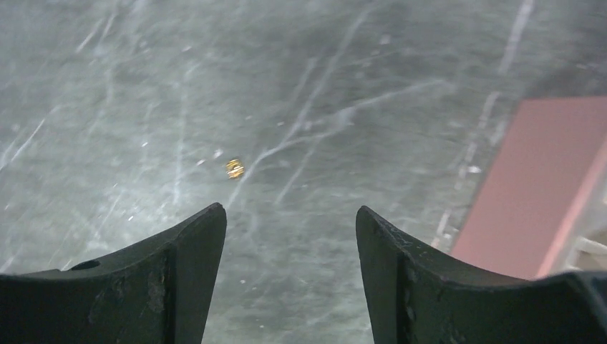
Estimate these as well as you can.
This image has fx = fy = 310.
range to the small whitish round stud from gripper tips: 3 inches
